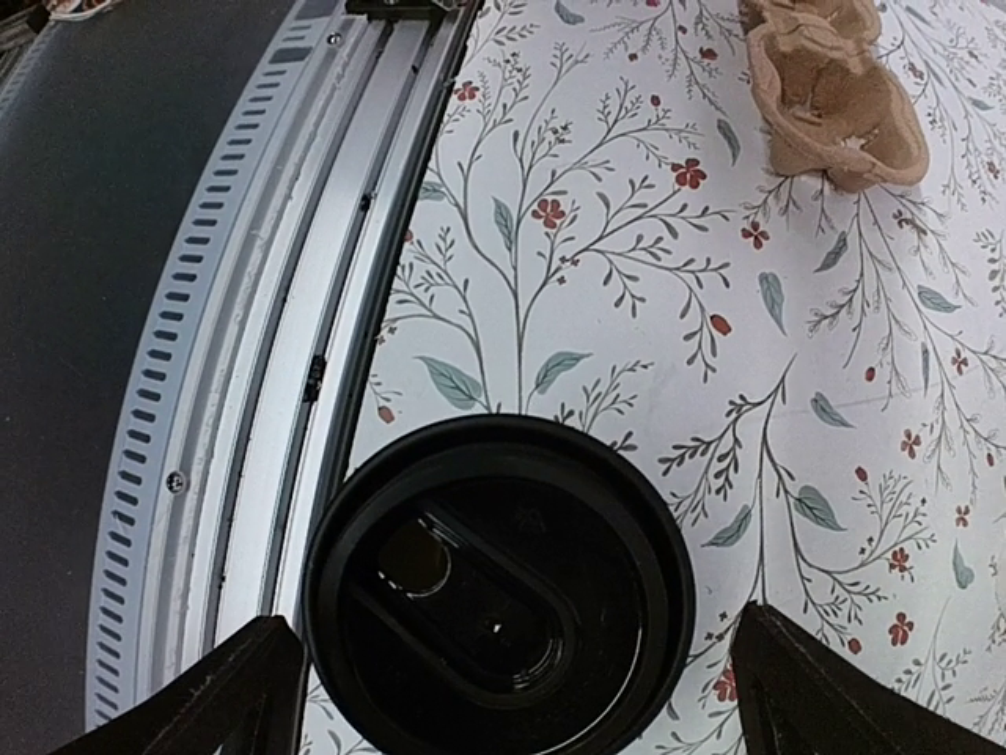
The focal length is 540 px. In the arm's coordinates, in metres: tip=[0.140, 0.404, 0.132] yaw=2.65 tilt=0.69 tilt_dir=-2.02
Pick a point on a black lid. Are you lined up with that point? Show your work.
Black lid: pixel (500, 507)
Spot straight below the gripper: (522, 572)
Gap right in the image ≈ -0.003 m
Gap up in the image ≈ 0.028 m
Image right, in the arm's axes = (cos(yaw), sin(yaw)) = (cos(2.65), sin(2.65)) = (-0.882, 0.472)
Image up, in the arm's axes = (-sin(yaw), cos(yaw)) = (-0.472, -0.882)
Move = gap right · image right + gap up · image up = -0.003 · (-0.882, 0.472) + 0.028 · (-0.472, -0.882) = (-0.011, -0.026) m
Goal = tip + move = (0.140, 0.404) + (-0.011, -0.026) = (0.129, 0.378) m
Distance to move = √((-0.011)² + (-0.026)²) = 0.028 m
Lined up (within 0.02 m)? 0.028 ≥ 0.02, so no
